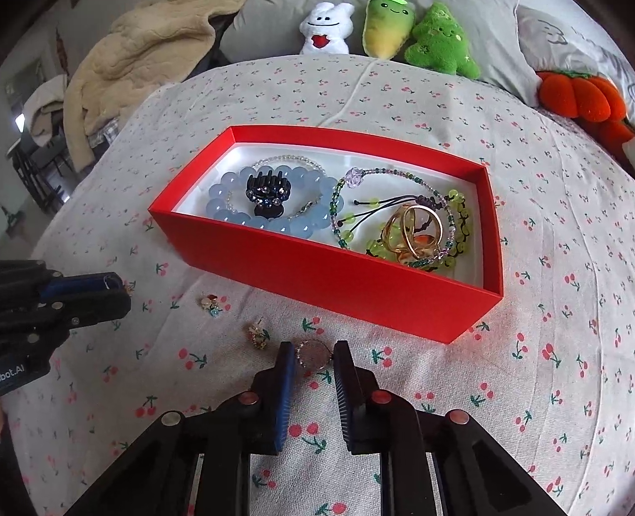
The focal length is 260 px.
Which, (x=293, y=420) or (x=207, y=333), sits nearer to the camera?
(x=293, y=420)

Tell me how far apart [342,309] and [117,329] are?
0.155 metres

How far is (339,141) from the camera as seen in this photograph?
0.151 m

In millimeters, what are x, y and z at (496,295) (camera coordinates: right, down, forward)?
(66, 12, 77)

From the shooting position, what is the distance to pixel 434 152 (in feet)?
0.431

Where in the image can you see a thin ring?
(314,352)

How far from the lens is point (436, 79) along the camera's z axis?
27.6 centimetres

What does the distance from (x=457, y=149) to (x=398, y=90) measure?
0.132m

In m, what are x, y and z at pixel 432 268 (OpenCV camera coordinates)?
(0.052, 0.004, 0.107)

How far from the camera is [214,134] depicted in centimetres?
26.8

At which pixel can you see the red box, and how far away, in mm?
(335, 279), 108 mm

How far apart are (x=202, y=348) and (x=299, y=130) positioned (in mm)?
148

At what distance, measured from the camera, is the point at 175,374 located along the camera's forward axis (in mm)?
118

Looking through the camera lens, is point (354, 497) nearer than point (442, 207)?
Yes

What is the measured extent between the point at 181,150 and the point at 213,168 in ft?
0.545

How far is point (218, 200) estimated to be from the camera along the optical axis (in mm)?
134

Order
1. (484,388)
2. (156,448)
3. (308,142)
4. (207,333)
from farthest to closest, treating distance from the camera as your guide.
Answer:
(308,142)
(207,333)
(484,388)
(156,448)

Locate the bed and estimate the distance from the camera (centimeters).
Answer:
[522,366], 10.0 centimeters

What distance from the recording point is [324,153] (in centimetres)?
15.5

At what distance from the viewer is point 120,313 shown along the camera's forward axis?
114 mm
